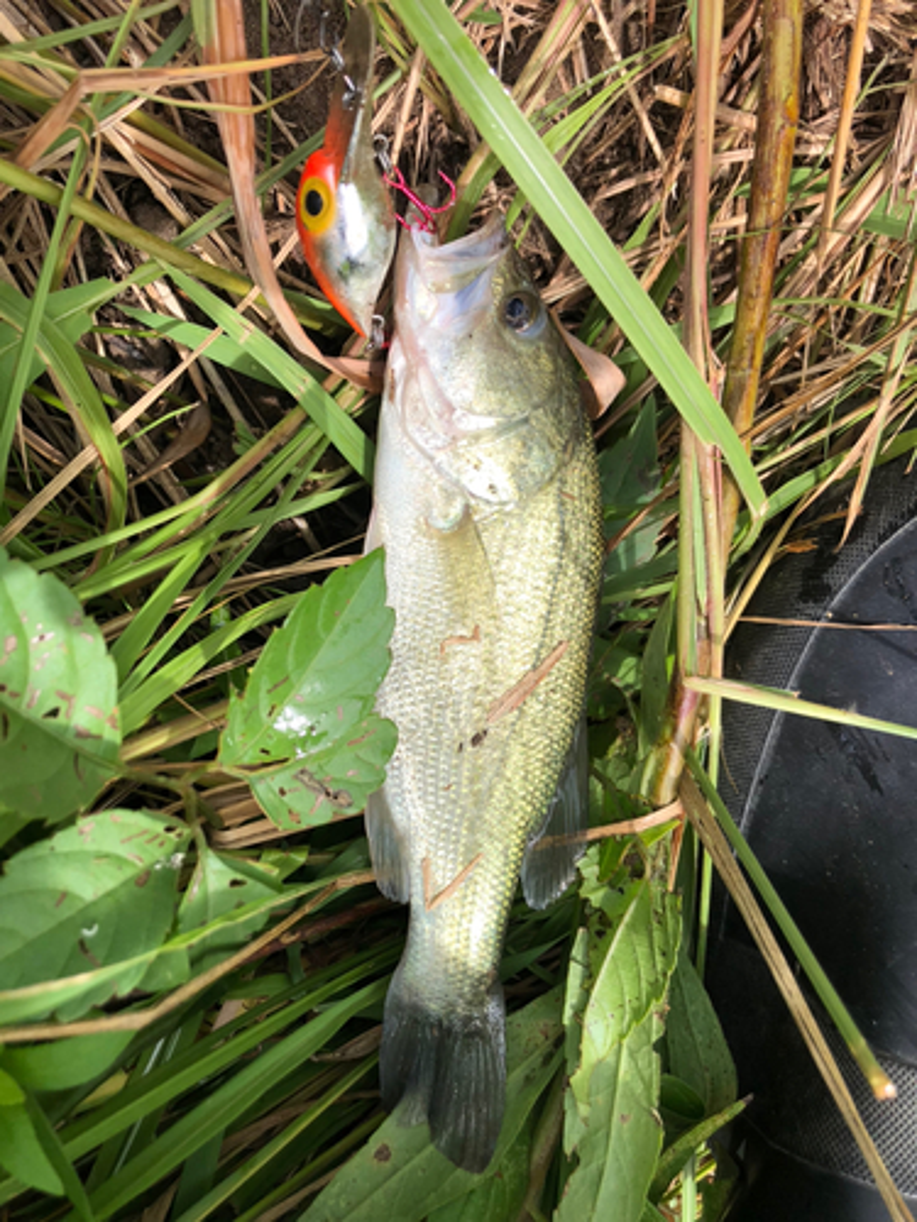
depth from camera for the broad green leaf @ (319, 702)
approximately 23.0 cm

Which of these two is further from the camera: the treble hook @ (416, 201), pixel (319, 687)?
the treble hook @ (416, 201)

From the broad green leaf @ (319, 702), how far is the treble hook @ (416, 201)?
approximately 15.1 cm

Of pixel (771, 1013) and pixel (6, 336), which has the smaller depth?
pixel (6, 336)

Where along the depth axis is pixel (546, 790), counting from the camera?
approximately 28.3 cm

